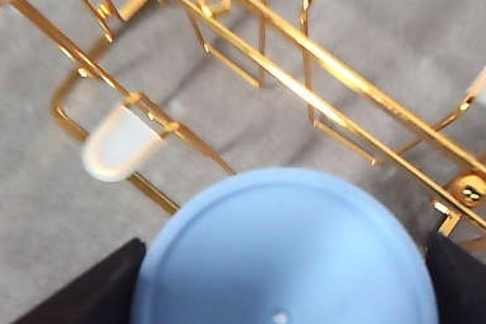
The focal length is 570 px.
[request] Before I do anything, I need to know how wide the peg at pixel (126,140) is. (Unit: mm) Just the number.
[reply] 23
[request] How far does the peg at pixel (126,140) lie from the point of view of this shot? (Unit: mm) Just the number.
[reply] 188
